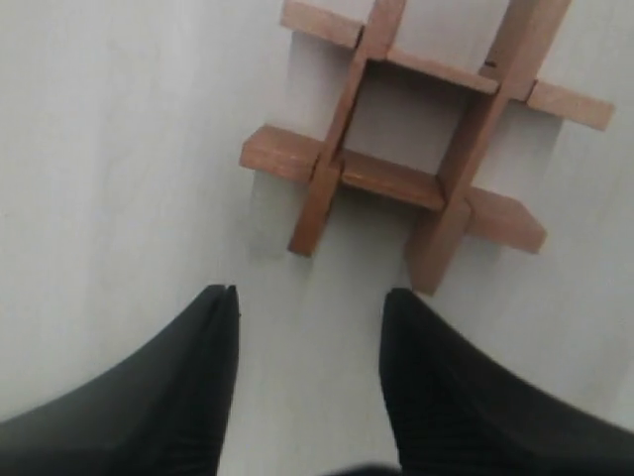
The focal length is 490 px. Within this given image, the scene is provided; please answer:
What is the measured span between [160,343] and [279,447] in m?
0.111

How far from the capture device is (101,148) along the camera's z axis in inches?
5.85

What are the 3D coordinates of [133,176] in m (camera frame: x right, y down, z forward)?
(-0.056, -0.012, 0.150)

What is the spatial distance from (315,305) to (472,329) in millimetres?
50

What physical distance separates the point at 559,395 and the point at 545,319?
0.090 feet

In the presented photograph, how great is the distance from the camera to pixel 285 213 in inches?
5.83

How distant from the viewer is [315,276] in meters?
0.154

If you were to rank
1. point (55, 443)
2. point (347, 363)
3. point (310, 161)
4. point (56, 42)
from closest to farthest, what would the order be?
point (55, 443)
point (310, 161)
point (56, 42)
point (347, 363)

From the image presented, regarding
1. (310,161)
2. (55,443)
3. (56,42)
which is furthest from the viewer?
(56,42)

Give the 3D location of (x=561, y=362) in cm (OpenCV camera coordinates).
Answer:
(7.6, 4.5, 15.3)

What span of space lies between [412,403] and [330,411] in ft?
0.270

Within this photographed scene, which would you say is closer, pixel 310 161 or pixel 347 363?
pixel 310 161

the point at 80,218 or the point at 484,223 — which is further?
the point at 80,218

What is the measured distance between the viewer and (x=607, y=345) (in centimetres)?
15.0

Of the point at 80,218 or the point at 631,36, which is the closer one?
the point at 631,36

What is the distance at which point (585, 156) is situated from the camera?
13.3 cm

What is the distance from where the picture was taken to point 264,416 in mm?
174

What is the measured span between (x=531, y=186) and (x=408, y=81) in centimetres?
4.5

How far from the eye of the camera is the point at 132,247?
158 mm

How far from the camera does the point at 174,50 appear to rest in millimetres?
137

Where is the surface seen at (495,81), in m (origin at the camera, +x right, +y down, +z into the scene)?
(0.041, -0.031, 0.112)

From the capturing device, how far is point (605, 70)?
4.95 inches

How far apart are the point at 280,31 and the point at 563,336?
0.402ft
